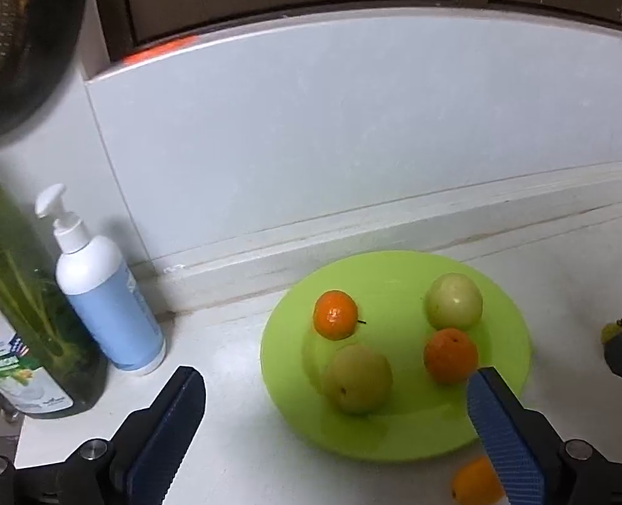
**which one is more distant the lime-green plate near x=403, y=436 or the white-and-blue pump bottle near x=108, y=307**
That would be the white-and-blue pump bottle.

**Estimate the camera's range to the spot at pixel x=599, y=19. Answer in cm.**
Estimated at 34.9 centimetres.

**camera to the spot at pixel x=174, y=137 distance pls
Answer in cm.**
30.2 centimetres from the camera.

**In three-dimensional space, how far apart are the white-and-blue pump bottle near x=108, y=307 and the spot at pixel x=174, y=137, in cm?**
Best guess: 14.9 centimetres.

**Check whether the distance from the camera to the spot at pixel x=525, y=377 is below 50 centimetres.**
yes

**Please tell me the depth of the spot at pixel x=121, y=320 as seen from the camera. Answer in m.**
Estimated at 0.283 metres.

